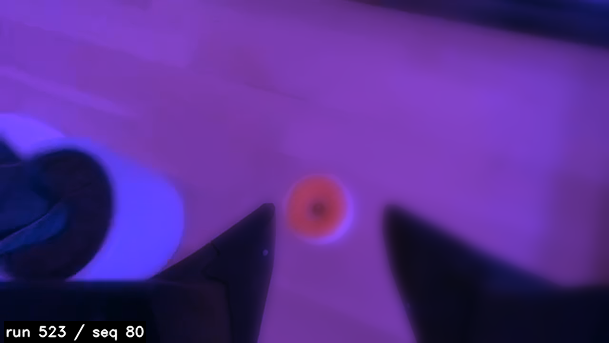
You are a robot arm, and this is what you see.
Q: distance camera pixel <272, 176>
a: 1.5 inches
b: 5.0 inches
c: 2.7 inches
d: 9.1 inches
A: d
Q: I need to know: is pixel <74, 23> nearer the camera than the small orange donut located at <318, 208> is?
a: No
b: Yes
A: a
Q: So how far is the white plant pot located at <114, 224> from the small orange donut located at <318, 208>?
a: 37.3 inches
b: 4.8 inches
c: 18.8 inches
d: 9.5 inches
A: b
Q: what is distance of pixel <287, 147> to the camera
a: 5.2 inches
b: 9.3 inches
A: b
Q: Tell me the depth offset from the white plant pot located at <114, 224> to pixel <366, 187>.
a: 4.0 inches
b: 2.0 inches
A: b
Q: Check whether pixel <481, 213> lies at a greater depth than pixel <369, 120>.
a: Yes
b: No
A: b
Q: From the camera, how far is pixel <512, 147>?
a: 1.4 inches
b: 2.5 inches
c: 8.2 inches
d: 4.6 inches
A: c
